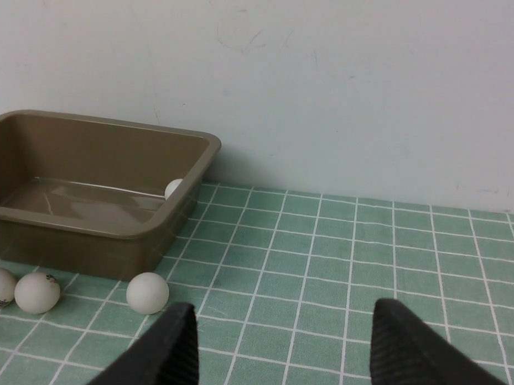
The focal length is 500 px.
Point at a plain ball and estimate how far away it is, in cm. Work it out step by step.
Position in the image: (149, 290)
Edge pixels: (135, 310), (160, 276)
Apparent size = sqrt((160 - 135)^2 + (310 - 276)^2) = 42 px
True size: about 3.9 cm
Distance = focal length * true size / apparent size = 500 * 3.9 / 42 = 46.4 cm
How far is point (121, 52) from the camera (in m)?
0.631
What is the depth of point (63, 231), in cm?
48.8
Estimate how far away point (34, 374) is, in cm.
43.4
